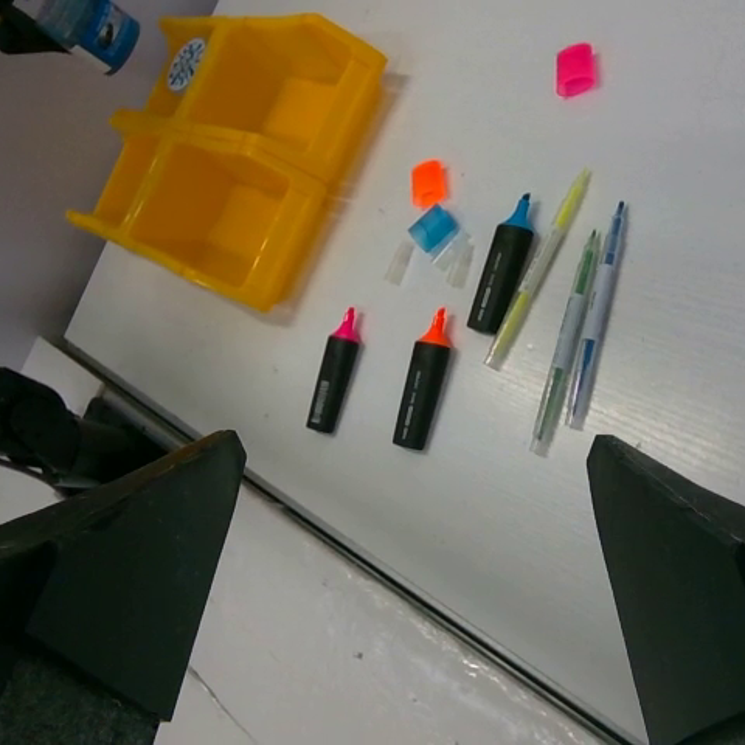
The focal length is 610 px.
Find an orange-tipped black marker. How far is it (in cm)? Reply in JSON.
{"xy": [430, 356], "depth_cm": 41.5}
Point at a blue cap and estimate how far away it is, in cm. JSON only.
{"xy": [433, 228], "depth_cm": 45.2}
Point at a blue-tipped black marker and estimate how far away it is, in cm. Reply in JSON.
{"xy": [512, 236], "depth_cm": 40.3}
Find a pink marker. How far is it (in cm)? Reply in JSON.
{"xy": [345, 342], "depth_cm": 46.4}
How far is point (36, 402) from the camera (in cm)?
49.6
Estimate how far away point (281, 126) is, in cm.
60.8
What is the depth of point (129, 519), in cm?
9.6
